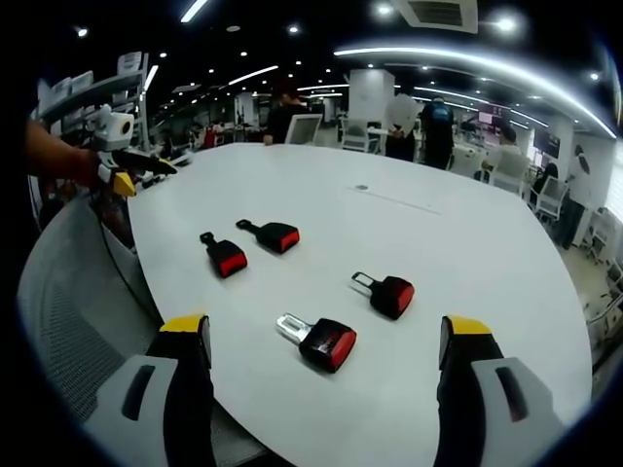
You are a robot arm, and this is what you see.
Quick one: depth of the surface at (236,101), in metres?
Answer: 4.738
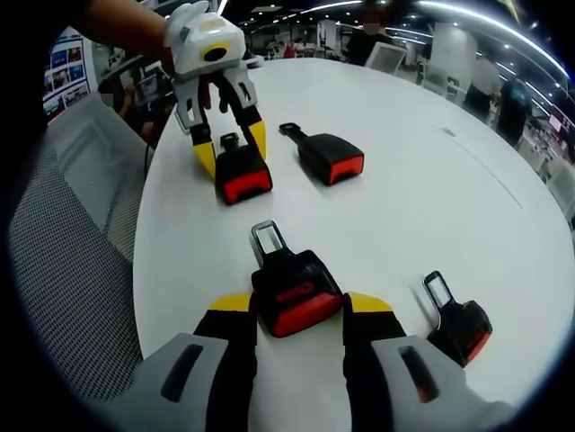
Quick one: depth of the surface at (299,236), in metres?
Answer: 0.151
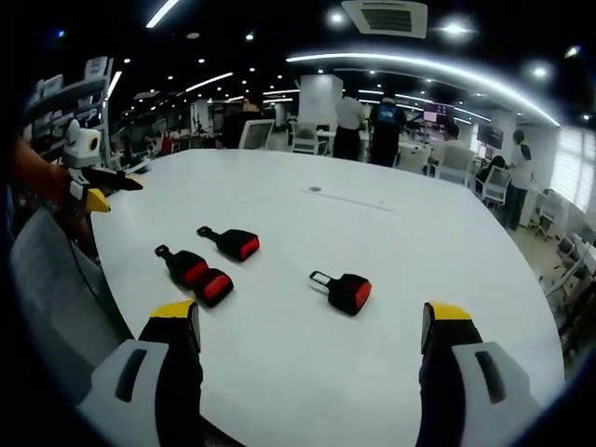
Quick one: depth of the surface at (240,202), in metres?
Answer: 0.545
